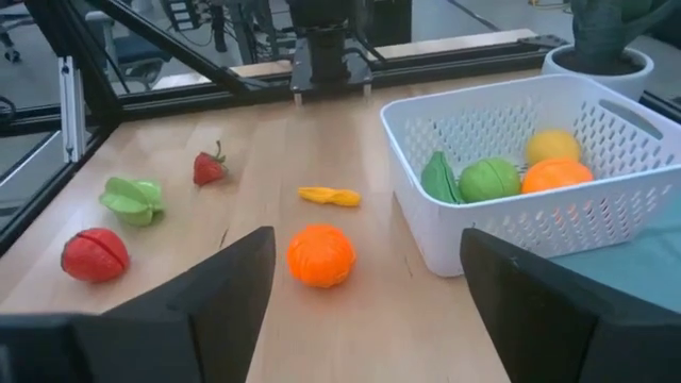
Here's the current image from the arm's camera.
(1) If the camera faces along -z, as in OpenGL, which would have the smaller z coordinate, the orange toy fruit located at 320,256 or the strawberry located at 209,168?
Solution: The strawberry
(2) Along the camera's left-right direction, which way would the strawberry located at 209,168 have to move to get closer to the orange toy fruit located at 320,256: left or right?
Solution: Right
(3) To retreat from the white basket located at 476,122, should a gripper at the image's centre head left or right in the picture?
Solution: Left
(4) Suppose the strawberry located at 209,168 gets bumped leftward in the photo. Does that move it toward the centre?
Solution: No
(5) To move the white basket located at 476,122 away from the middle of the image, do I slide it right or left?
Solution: Right
